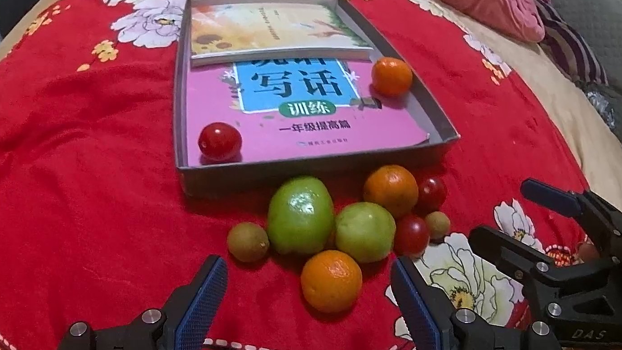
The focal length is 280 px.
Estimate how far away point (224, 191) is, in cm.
18.0
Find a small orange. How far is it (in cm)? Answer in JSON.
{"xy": [331, 280], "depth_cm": 15.2}
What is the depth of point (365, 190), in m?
0.198
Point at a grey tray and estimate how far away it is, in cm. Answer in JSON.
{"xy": [317, 167], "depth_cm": 18.5}
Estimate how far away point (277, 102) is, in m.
0.235
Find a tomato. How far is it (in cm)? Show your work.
Pixel: (219, 141)
Edges: (197, 143), (242, 143)
Size in the image = 242 - 197 = 45 px
Actual size: about 3.0 cm
Depth = focal length * actual size / size in the image = 280 * 3.0 / 45 = 18.7 cm
